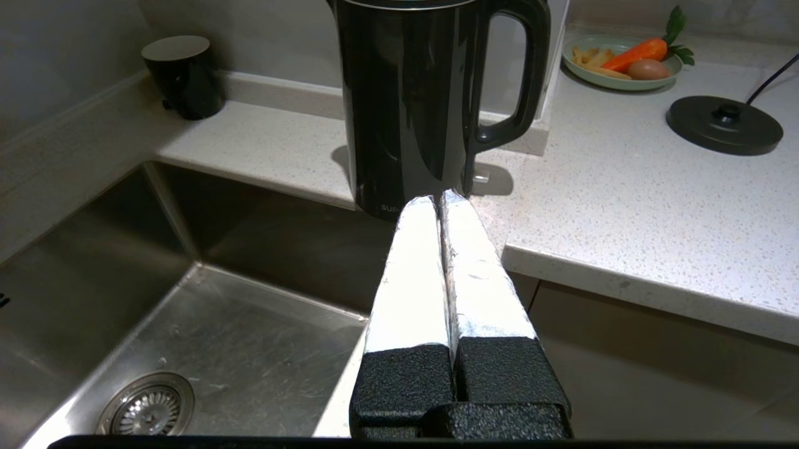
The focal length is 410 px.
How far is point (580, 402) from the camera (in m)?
0.61
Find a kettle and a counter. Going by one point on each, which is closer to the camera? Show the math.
Kettle: at (405, 106), depth: about 36.0 cm
Counter: at (624, 187), depth: about 49.6 cm
Depths: 36.0 < 49.6
Closer to the camera: kettle
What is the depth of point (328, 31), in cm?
53.1
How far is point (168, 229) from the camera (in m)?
0.62
